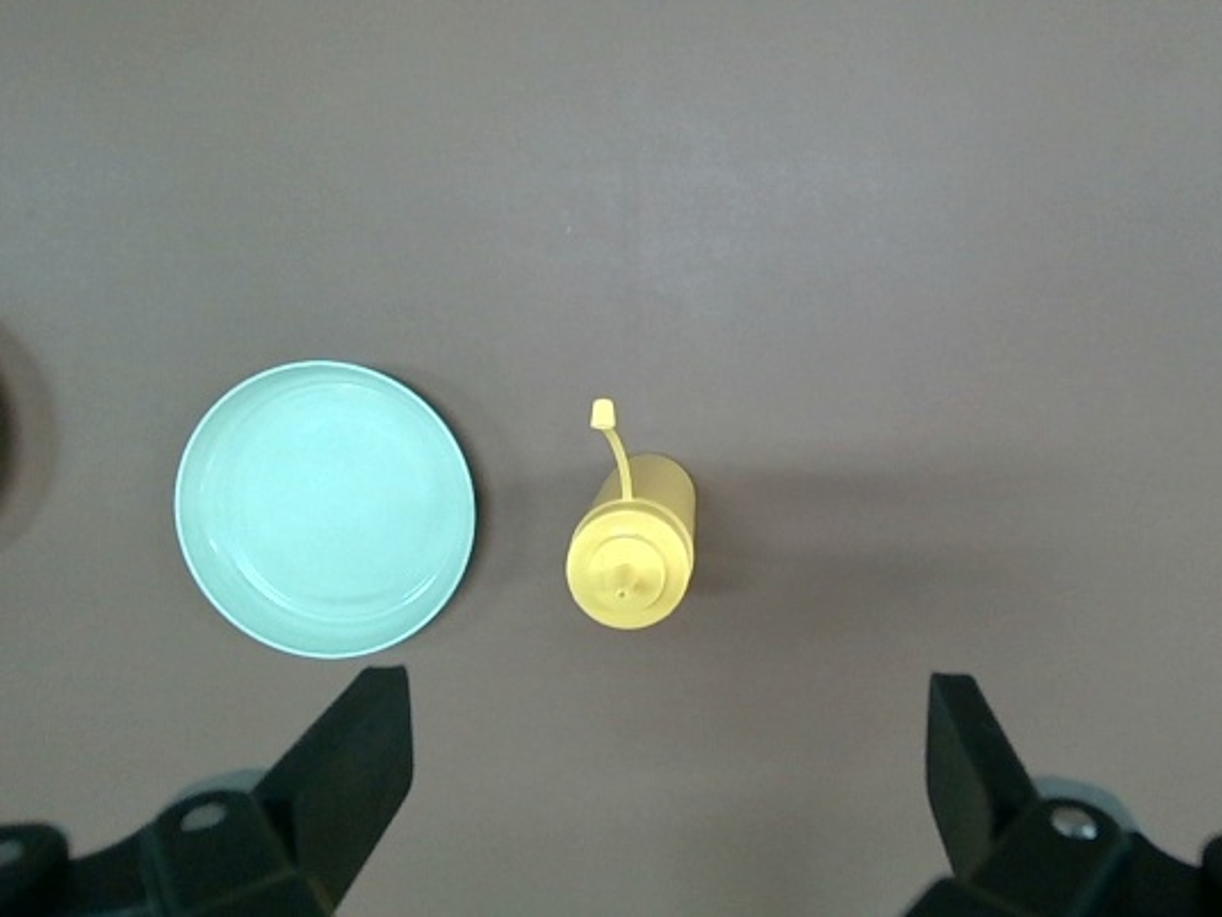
width of the pale mint-green plate? -> 19.7 cm
Can you tell how far the pale mint-green plate is from the camera? -> 59.2 cm
